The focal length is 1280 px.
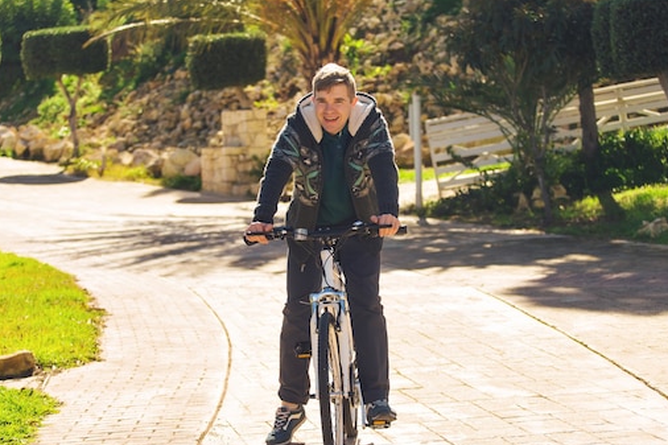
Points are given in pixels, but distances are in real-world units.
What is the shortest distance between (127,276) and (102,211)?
7573 millimetres

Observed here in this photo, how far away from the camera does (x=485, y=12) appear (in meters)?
15.6

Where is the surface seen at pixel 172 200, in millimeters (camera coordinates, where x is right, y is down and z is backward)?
(-2796, -388, -22027)

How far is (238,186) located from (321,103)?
17174 millimetres

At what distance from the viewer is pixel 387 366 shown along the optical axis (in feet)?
19.2

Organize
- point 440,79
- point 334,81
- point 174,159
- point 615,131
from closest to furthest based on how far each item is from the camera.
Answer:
point 334,81, point 440,79, point 615,131, point 174,159

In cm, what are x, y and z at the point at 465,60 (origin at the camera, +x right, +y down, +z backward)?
(164, -203, -1603)

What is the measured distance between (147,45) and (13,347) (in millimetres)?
25114

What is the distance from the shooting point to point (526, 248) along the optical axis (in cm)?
1386

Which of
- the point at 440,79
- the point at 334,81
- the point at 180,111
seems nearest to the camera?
the point at 334,81

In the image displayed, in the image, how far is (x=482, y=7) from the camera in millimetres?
15747

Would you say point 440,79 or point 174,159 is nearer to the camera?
point 440,79

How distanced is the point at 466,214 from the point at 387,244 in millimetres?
2980

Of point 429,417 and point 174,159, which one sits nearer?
point 429,417

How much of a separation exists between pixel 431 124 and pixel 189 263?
6113mm

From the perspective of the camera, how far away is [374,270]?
578cm

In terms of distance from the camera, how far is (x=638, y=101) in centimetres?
1976

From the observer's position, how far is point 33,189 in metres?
24.2

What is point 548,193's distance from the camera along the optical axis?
54.6ft

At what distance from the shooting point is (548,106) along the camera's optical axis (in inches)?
629

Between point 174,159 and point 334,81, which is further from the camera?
point 174,159

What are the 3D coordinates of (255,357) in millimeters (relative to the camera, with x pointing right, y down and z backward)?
(-522, 895, -8462)

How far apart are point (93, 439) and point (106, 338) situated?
3.14m
